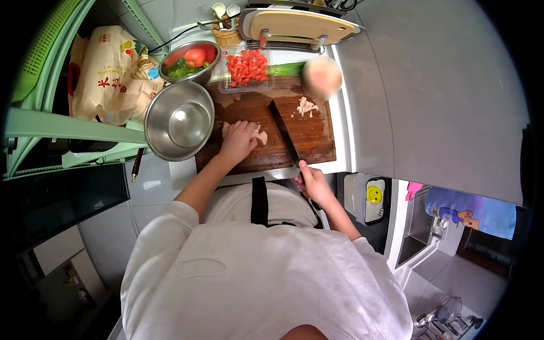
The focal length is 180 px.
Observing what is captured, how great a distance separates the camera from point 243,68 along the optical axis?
459 millimetres

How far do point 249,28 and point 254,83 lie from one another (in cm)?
17.8

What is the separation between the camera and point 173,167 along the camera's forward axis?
0.487 meters

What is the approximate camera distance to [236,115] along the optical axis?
49.0 centimetres

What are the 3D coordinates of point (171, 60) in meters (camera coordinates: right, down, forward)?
(-0.298, -0.330, 0.396)

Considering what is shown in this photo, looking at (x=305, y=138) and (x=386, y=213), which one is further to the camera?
(x=386, y=213)

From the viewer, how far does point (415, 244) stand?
0.859 metres

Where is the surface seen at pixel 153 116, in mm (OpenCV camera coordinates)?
(-313, -142, 384)

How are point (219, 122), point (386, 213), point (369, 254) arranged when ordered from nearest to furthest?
1. point (369, 254)
2. point (219, 122)
3. point (386, 213)

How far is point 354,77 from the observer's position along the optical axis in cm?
49.7

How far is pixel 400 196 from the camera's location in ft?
2.054

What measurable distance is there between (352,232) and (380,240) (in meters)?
0.565

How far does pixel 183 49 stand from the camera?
0.396m

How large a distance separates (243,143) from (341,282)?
0.354 m

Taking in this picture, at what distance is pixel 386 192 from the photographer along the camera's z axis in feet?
2.347

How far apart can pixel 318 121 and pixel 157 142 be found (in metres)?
0.482

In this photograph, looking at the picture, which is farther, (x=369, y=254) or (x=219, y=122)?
(x=219, y=122)

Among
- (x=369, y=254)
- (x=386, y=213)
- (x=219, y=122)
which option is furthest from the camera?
(x=386, y=213)

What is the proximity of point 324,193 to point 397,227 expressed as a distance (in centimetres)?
59.7

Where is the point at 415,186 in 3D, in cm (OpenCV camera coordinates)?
(68.9, 8.6, 60.3)

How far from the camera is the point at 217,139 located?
19.15 inches

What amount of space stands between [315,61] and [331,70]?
0.200 feet
